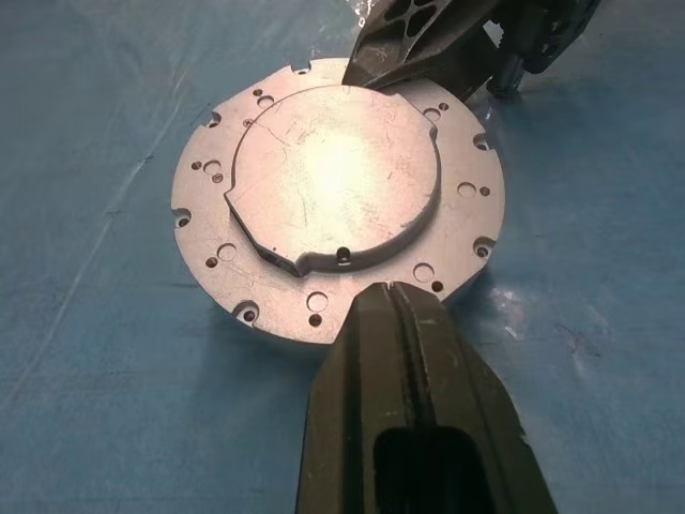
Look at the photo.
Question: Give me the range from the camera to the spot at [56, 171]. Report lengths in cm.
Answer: approximately 20.3 cm

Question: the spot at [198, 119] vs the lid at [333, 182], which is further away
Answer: the spot at [198, 119]

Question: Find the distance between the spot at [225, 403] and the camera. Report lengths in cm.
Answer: approximately 12.1 cm

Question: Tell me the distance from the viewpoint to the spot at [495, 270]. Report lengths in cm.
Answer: approximately 13.1 cm

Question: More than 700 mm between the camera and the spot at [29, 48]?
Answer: no

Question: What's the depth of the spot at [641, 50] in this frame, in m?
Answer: approximately 0.174 m

